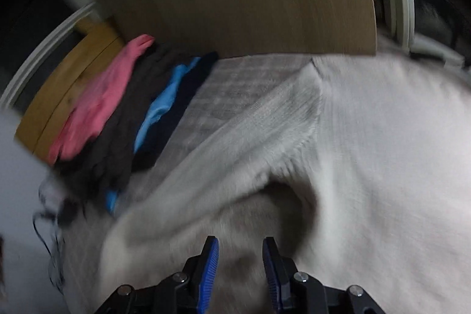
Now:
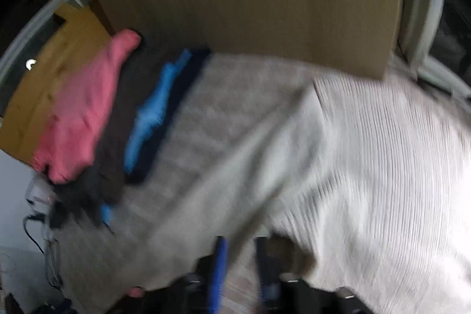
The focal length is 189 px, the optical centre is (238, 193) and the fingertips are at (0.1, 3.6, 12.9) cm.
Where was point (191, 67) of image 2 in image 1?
[200, 68]
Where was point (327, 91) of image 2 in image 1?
[323, 63]
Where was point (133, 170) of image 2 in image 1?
[141, 151]
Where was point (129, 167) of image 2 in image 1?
[138, 149]
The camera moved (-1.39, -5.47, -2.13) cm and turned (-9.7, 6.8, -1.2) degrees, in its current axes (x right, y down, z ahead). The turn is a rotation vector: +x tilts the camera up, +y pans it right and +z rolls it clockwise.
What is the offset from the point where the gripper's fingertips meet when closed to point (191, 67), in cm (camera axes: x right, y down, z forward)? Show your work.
Same point in image 1: (200, 68)
Lens distortion: too large to triangulate
Depth ~ 22.6 cm
Right of the camera ~ -6.8 cm
Down from the camera ~ -18.5 cm
From the fingertips = (right, down, depth) - fingertips = (-6.8, -18.5, 22.6) - (0.1, 3.6, 12.9) = (-6.9, -22.1, 9.7) cm
Is that point where the fingertips would close? no
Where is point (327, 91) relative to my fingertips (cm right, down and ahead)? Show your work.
Same point in image 1: (323, 63)
Lens distortion: too large to triangulate
Depth ~ 17.2 cm
Right of the camera ~ 9.9 cm
Down from the camera ~ -11.3 cm
From the fingertips = (right, down, depth) - fingertips = (9.9, -11.3, 17.2) - (0.1, 3.6, 12.9) = (9.8, -14.9, 4.3) cm
Is that point where the fingertips would close? no
